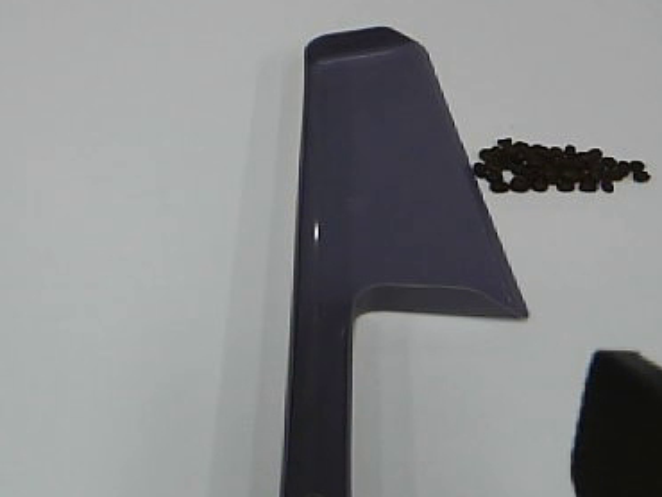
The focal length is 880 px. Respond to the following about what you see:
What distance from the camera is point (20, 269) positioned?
0.438m

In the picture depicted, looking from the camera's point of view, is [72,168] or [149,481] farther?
[72,168]

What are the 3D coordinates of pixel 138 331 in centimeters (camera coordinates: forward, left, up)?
(42.2, 9.2, -4.0)

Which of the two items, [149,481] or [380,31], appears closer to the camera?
[149,481]

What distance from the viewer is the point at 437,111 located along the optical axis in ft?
1.736

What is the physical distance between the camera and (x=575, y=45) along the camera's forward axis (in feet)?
1.939

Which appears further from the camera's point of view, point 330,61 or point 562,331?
point 330,61

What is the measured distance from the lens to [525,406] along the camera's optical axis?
16.34 inches

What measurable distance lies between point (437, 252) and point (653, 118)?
184 mm

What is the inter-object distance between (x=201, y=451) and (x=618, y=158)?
296 millimetres

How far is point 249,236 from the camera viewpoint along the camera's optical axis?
0.464 m

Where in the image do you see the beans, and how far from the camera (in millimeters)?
(560, 167), 515 millimeters

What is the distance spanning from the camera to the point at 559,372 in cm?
42.8

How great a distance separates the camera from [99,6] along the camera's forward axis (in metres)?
0.582

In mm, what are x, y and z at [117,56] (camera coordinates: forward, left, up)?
(549, 137, 123)

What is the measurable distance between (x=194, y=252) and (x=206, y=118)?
10.3cm

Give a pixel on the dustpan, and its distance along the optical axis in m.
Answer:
[374, 208], 0.478 m

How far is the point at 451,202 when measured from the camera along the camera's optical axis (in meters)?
0.485

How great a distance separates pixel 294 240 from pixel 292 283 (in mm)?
28
